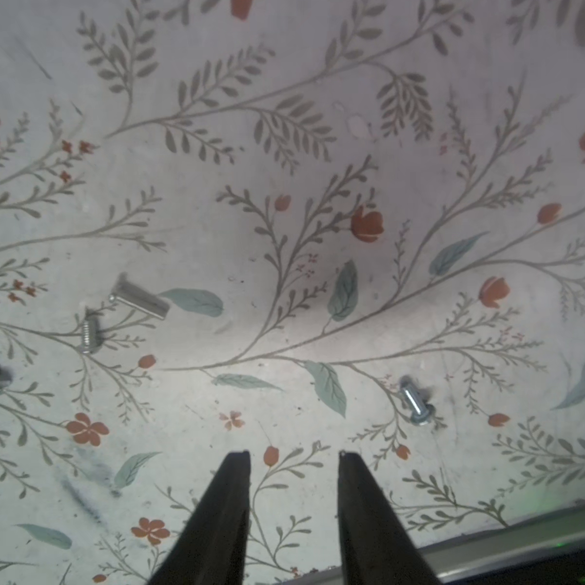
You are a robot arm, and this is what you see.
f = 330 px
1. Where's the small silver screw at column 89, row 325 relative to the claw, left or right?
I'm going with left.
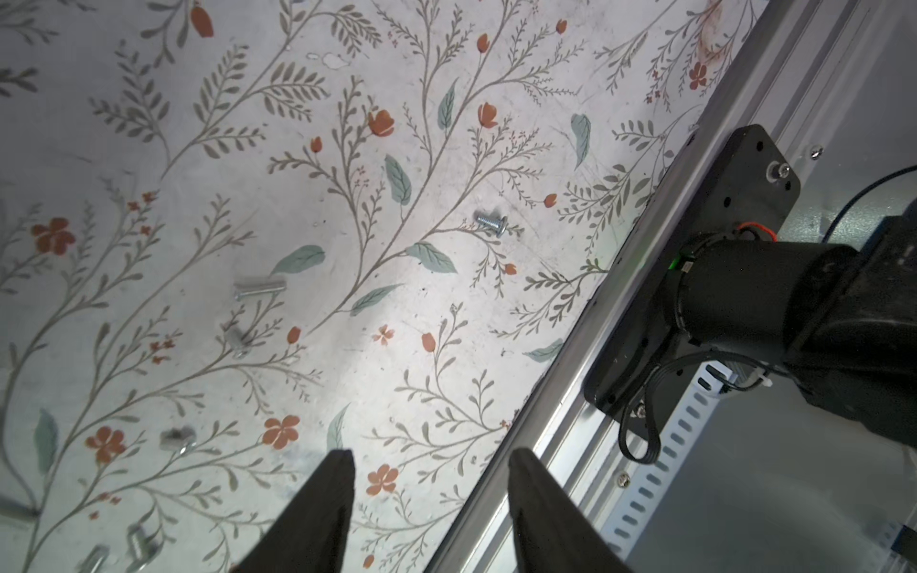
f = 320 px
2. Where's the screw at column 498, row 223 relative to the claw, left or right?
I'm going with right.
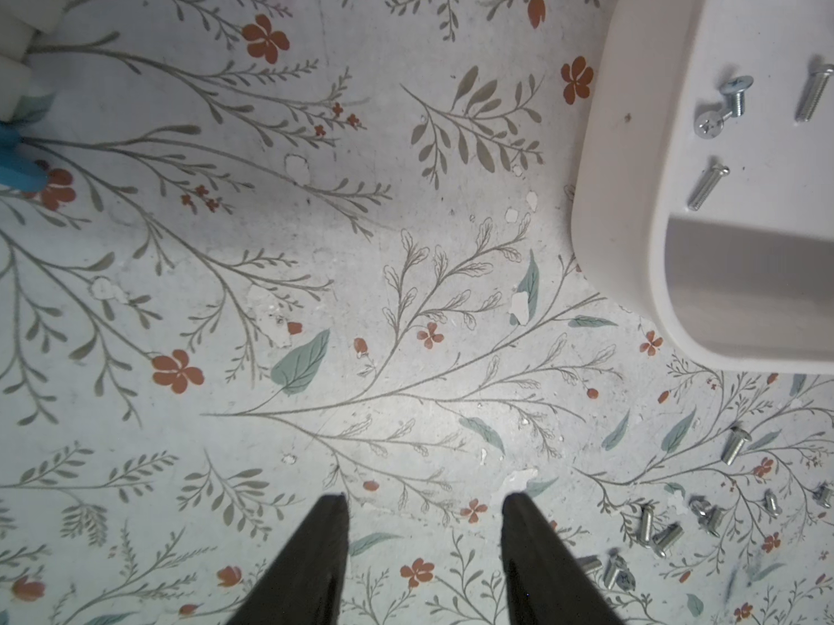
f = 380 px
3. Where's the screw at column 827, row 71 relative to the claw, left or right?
I'm going with right.
